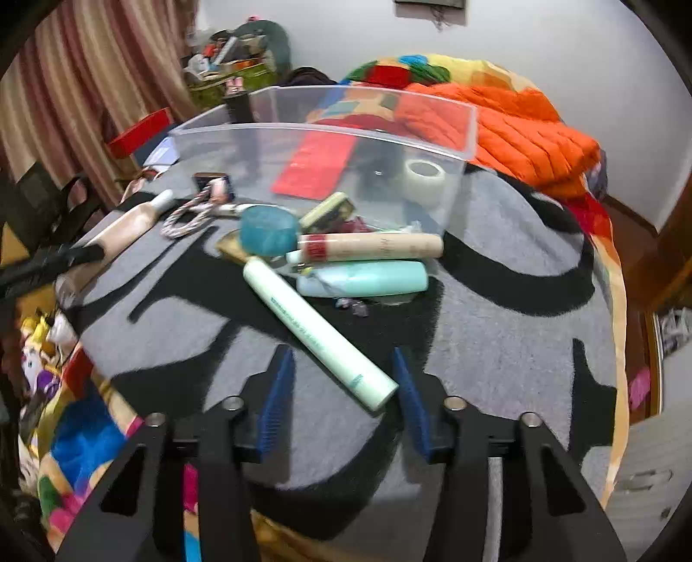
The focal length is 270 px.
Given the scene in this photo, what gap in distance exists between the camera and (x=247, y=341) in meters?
0.134

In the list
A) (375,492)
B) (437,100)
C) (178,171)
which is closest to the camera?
(375,492)

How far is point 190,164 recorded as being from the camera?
8.48 inches

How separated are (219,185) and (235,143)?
0.134 ft

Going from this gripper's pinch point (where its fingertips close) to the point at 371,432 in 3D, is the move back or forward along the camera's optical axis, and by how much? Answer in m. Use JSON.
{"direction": "back", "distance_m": 0.025}

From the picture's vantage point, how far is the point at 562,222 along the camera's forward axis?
0.176 meters

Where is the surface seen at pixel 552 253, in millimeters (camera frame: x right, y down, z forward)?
(171, -27, 164)

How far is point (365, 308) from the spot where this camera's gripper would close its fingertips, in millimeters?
30

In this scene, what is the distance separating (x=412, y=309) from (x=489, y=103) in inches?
22.83

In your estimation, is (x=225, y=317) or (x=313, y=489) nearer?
(x=313, y=489)

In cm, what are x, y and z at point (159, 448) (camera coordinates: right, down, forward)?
(-5.2, 4.6, 5.2)

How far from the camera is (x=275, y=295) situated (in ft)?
0.444

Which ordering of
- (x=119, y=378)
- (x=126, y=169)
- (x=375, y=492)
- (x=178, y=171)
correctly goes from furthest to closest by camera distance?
1. (x=126, y=169)
2. (x=178, y=171)
3. (x=119, y=378)
4. (x=375, y=492)

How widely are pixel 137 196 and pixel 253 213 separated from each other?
227mm

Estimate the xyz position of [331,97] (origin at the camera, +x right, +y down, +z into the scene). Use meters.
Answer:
(-0.010, -0.219, 0.252)

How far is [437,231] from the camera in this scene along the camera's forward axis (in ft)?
0.543

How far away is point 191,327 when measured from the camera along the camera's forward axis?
0.140m

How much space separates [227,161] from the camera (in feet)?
0.642

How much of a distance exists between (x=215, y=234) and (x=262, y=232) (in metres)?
0.067

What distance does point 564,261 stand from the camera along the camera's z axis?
0.522 ft

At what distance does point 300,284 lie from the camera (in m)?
0.144

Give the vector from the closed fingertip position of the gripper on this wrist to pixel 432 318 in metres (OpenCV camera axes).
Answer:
(0.050, -0.019, 0.012)

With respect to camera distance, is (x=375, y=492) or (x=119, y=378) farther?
(x=119, y=378)

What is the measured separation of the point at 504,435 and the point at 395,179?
0.142 meters

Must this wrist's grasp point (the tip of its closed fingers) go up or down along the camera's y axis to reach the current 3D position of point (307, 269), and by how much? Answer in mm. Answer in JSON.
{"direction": "up", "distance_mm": 46}

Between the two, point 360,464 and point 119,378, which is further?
point 119,378

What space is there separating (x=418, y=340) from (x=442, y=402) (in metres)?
0.057
